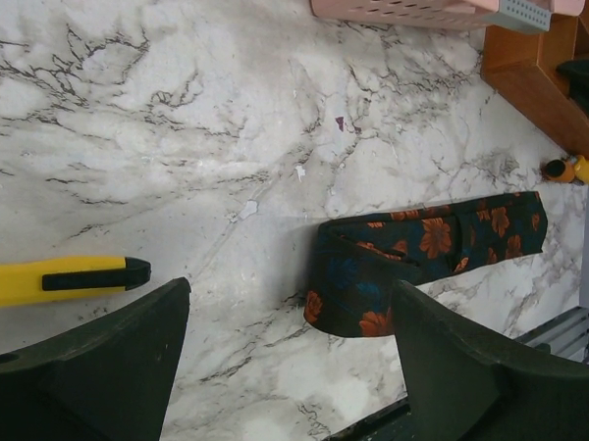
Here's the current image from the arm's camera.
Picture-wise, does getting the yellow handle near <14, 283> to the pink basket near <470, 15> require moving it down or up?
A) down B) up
B

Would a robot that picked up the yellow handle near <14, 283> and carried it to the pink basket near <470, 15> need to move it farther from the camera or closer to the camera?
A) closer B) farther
B

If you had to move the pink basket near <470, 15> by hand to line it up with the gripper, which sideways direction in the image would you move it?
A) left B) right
A

